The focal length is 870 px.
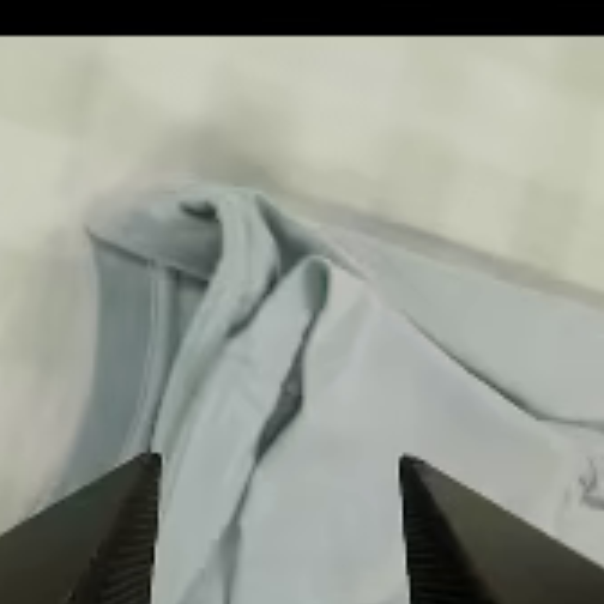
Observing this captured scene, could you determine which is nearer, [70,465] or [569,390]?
[70,465]

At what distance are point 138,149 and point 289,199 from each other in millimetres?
64

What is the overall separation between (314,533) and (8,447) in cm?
13.5

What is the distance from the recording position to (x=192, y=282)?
0.31m

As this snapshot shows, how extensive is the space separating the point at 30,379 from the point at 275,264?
3.80 inches

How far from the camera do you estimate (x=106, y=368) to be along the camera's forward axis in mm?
298

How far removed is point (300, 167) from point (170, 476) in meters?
0.12

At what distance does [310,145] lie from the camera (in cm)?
32.2

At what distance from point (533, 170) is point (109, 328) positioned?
7.96 inches

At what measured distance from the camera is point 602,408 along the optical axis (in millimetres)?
429

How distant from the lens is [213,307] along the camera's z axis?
0.31 metres

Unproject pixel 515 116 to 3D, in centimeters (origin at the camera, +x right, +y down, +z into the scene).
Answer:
(9.2, -8.0, 37.8)

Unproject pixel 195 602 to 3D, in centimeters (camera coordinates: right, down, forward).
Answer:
(-4.2, 12.0, 33.9)

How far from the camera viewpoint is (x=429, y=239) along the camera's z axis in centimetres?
36.3

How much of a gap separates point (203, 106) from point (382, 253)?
0.10 m

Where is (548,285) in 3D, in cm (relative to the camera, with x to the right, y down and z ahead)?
(11.3, -0.7, 40.0)

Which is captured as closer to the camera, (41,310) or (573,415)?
(41,310)

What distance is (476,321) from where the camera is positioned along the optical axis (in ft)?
1.25

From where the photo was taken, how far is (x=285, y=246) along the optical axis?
32.8 centimetres

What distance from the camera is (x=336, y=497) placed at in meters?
0.36
